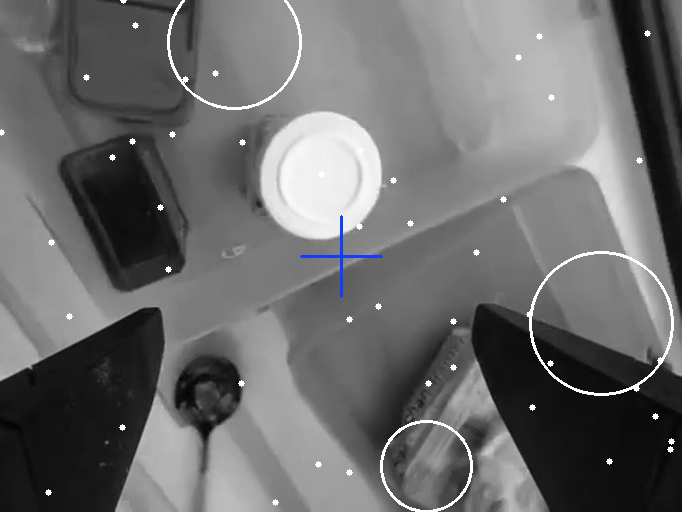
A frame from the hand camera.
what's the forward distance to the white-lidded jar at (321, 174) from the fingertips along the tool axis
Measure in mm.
roughly 67 millimeters
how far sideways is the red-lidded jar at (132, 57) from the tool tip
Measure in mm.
67 millimeters left
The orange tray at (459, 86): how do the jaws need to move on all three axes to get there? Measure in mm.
92 millimeters right; 52 millimeters up; 198 millimeters forward
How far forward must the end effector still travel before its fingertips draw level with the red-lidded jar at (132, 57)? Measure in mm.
roughly 86 millimeters
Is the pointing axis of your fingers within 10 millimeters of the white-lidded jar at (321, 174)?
no
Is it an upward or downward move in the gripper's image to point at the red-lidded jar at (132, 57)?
up
